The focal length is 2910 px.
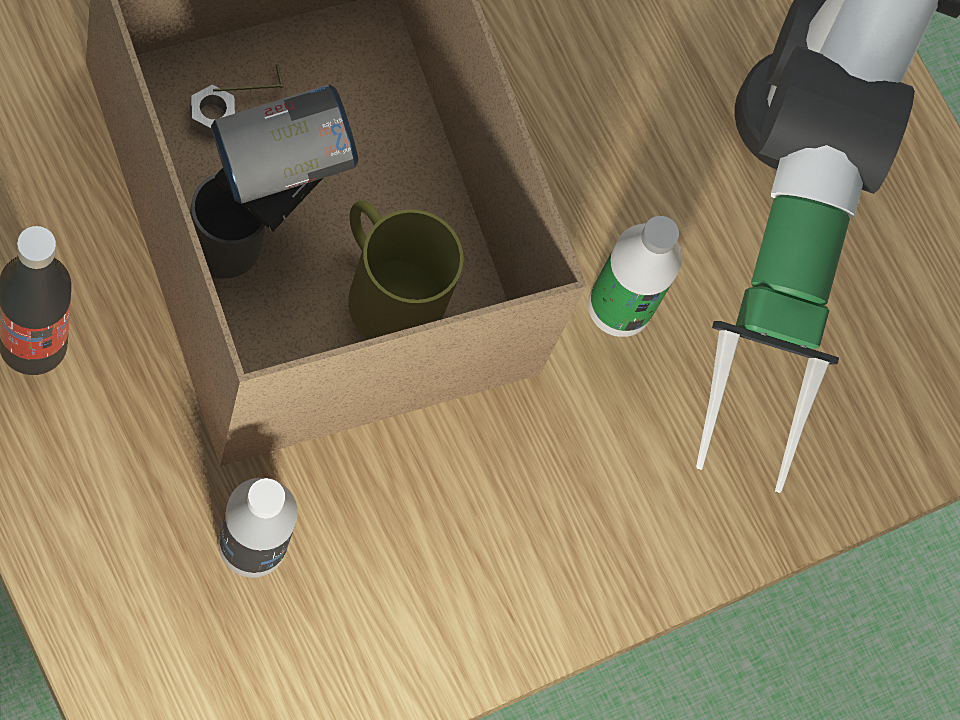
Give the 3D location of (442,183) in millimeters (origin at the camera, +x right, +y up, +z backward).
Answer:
(-34, 161, -2646)

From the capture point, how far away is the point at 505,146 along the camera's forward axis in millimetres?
2491

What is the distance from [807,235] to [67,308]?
62.8 centimetres

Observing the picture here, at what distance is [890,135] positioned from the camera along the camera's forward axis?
2.23 m

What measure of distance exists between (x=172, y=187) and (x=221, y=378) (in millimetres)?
162

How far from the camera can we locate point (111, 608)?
2.47 metres

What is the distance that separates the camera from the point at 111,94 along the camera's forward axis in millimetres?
2545

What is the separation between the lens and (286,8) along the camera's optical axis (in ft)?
8.72

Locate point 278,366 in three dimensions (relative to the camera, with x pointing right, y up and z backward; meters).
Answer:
(-0.162, -0.005, -2.331)

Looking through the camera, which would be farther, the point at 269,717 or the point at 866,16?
the point at 269,717

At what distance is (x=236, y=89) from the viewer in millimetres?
2624

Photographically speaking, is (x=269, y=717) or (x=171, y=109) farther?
(x=171, y=109)

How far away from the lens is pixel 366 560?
2517mm

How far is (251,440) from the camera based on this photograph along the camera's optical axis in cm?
248.5

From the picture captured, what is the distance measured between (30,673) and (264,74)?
2.861 ft

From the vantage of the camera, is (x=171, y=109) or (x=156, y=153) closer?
(x=156, y=153)

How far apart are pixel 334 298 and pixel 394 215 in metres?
0.13
